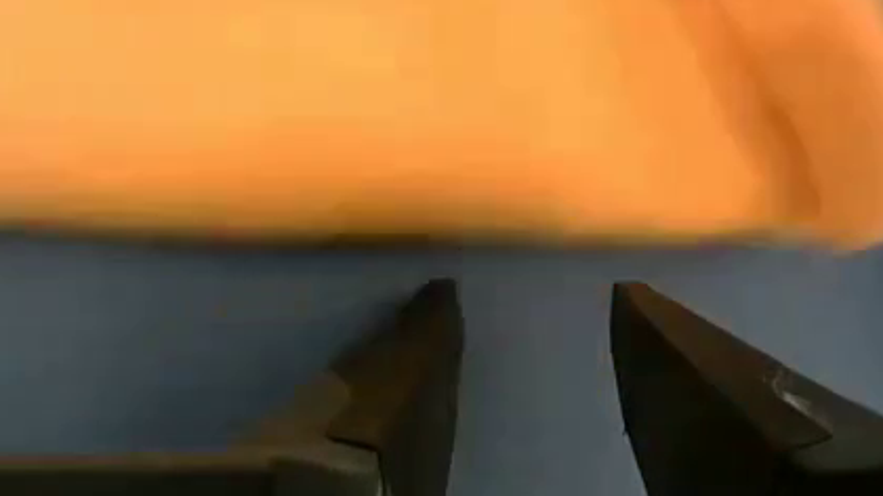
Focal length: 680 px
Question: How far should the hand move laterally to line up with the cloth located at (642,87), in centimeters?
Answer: The sideways correction needed to align the end effector with the cloth located at (642,87) is 2 cm to the right.

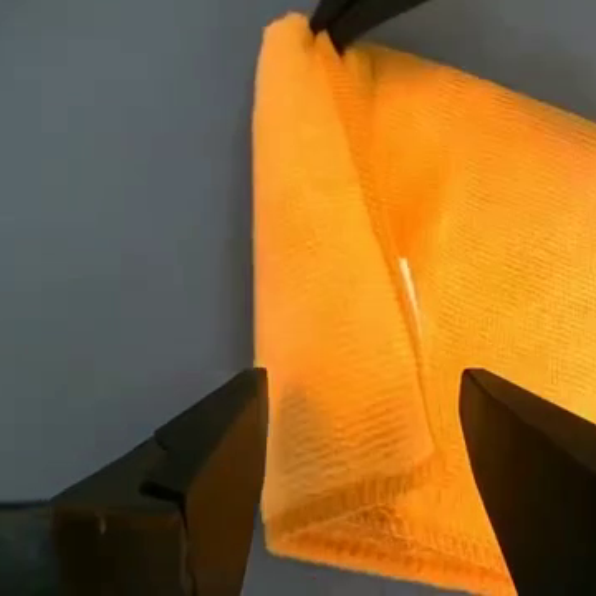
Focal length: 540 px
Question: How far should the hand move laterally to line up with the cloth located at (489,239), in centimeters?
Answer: The sideways correction needed to align the end effector with the cloth located at (489,239) is 4 cm to the right.

